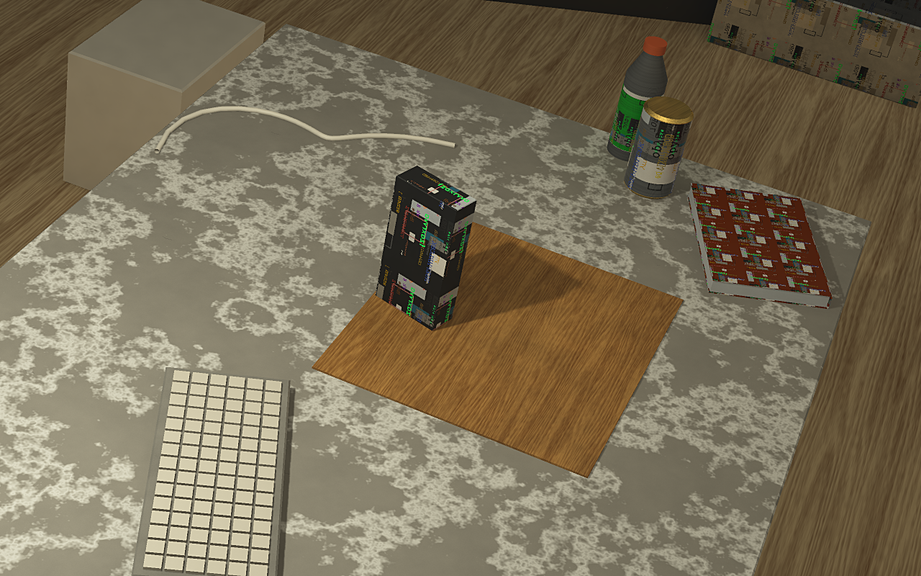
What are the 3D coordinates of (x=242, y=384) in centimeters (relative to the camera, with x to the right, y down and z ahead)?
(-22.6, 9.9, 173.5)

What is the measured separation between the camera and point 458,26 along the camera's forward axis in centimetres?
418.5

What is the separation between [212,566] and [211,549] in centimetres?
2.2

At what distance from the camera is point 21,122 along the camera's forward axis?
137.26 inches

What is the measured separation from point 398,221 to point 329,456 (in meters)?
0.300

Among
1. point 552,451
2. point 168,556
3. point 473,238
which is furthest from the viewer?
point 473,238

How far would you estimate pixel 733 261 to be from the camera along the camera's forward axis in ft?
6.835

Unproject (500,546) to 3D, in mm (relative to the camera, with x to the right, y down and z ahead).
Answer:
(39, 251, 1630)

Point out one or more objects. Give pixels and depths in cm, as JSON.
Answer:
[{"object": "can", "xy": [658, 147], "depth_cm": 215.9}, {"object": "book", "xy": [758, 246], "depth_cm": 212.0}]

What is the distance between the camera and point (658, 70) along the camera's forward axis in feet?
7.245

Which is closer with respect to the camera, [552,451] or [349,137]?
[552,451]

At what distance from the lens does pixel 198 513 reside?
157.4 cm

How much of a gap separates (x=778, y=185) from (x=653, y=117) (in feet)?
5.699

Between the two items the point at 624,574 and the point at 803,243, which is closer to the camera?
the point at 624,574

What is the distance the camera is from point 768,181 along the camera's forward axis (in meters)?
3.821

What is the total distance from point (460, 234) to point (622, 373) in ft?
0.803

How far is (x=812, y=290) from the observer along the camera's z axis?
81.09 inches

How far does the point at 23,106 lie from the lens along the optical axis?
3.537m
